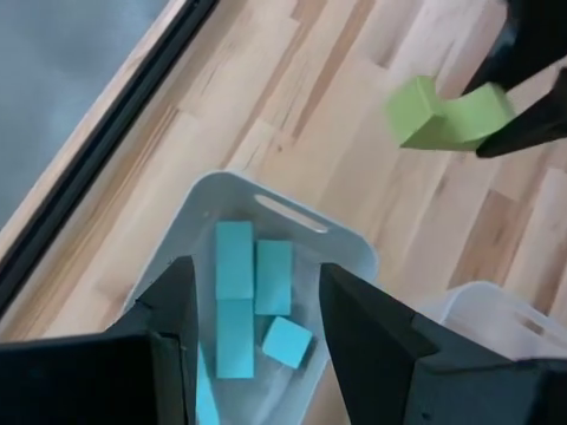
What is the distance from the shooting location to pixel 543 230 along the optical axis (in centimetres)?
37.2

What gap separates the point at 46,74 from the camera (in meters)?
1.254

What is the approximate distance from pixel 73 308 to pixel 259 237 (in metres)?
0.167

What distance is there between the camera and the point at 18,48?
1.265 metres

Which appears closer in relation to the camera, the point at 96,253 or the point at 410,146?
the point at 410,146

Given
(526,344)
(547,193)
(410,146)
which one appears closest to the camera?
(410,146)

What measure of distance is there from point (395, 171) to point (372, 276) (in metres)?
0.142

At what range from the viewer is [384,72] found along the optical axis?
1.288 ft

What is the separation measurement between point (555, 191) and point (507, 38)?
0.769ft

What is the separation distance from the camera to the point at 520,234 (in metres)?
0.368

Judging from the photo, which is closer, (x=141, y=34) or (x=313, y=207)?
(x=313, y=207)

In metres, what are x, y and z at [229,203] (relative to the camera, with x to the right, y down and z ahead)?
(-0.044, -0.007, 0.309)

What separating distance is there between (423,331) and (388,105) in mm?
174

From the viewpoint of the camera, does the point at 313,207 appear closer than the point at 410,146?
No

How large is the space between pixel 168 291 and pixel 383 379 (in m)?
0.046

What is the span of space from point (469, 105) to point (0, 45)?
1.607 meters

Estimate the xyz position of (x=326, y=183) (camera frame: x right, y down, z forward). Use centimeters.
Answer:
(3.9, -2.7, 35.8)

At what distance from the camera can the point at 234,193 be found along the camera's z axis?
289mm

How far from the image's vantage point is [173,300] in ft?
0.249

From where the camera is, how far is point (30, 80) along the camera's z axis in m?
1.243

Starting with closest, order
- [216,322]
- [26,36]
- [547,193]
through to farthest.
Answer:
1. [216,322]
2. [547,193]
3. [26,36]

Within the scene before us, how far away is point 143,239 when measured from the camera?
0.325 m

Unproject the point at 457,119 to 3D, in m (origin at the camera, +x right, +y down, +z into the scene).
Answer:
(0.096, -0.051, 0.221)
